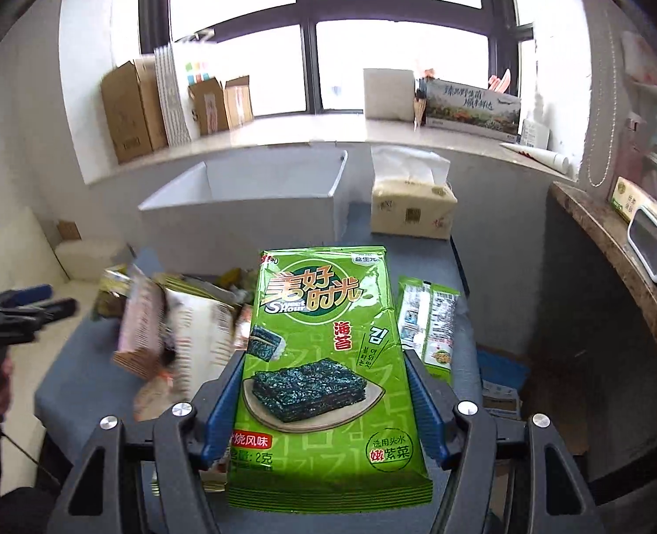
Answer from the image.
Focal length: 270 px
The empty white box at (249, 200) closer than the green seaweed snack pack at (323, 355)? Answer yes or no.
no
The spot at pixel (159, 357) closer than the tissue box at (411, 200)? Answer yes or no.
yes
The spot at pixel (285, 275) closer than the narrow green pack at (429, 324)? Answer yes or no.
yes
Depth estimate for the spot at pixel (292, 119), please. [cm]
Its depth is about 83.5 centimeters.
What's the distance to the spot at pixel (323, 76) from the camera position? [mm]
Estimated at 865 millimeters.
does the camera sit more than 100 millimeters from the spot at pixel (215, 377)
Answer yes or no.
yes
